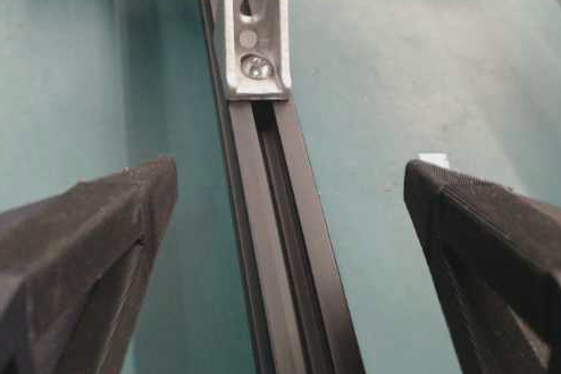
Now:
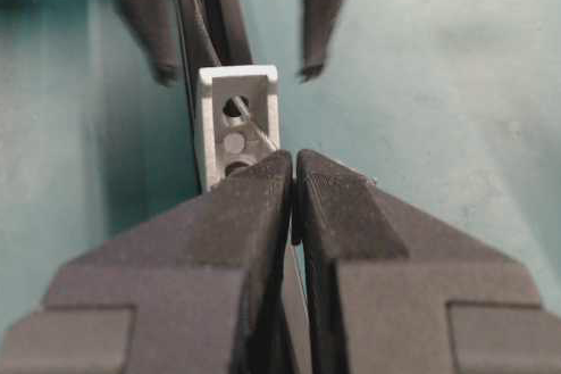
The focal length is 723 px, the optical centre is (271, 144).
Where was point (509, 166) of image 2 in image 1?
[483, 96]
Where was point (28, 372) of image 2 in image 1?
moved
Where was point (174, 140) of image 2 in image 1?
[188, 59]
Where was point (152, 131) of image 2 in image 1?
[169, 51]
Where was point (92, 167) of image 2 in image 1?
[116, 76]
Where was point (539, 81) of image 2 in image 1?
[512, 31]
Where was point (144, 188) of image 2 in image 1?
[162, 95]
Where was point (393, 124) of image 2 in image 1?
[381, 58]
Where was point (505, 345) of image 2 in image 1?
moved
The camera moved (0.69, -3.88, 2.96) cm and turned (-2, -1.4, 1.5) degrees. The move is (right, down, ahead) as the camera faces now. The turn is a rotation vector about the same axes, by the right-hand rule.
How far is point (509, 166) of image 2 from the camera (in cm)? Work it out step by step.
Match in image 1: (483, 96)
Lens distortion: small
Without the rotation = (483, 96) rotated by (2, 1.4, -1.5) degrees = (501, 64)
Parallax in y = 64 - 166 = -102 px
Pixels from centre = 64 - 144 = -80 px
Depth = (focal length * move down - pixels from centre * move ahead) / parallax = (723 * (-3.88) - (-80) * 2.96) / (-102) = (-2805.24 - (-236.8)) / (-102) = -2568.44 / (-102) = 25.2 cm
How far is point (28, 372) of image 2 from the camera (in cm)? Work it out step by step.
Match in image 1: it moved, so can't triangulate
Depth by eye ~ 8.9 cm
